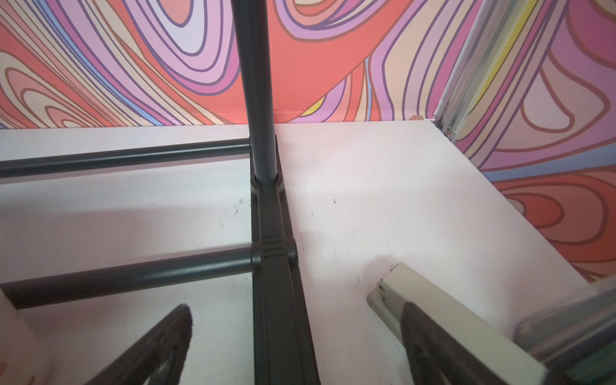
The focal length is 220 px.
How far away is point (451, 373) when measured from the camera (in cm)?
6.5

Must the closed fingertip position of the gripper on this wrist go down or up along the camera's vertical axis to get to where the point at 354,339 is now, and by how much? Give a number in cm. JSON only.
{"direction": "down", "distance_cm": 5.0}

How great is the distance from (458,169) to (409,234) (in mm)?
139

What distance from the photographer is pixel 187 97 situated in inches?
15.56

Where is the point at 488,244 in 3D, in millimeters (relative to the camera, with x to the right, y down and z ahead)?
(188, 48, 212)

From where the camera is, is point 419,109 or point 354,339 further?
point 419,109

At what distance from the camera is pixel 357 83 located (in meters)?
0.383

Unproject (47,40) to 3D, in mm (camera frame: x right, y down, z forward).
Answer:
(-391, -222, 337)

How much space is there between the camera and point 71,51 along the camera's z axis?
34.7 cm

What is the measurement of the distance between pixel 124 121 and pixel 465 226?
1.875 feet

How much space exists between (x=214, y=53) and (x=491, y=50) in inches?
16.72

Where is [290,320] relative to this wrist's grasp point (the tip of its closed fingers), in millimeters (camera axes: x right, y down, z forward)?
(-5, 23, 38)

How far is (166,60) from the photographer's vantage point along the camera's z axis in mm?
359

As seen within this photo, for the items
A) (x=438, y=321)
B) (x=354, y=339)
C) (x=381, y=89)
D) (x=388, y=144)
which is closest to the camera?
(x=438, y=321)

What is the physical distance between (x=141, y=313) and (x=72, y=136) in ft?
1.176

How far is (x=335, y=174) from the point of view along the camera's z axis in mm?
286

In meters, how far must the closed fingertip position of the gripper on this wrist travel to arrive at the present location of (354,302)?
0.097

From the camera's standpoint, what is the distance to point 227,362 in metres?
0.149

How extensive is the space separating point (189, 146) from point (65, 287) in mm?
169

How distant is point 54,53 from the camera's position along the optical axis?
13.68 inches

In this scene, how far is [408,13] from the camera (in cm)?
32.3

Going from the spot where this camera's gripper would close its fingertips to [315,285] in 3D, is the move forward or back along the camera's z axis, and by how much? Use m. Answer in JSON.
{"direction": "forward", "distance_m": 0.089}

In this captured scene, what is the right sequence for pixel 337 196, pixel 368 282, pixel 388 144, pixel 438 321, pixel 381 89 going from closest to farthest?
pixel 438 321 → pixel 368 282 → pixel 337 196 → pixel 388 144 → pixel 381 89

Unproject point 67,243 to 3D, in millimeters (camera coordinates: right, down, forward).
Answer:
(-231, 48, 216)

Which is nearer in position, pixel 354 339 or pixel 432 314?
pixel 432 314

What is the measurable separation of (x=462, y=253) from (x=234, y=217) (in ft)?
0.758

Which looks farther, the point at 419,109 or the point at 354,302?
the point at 419,109
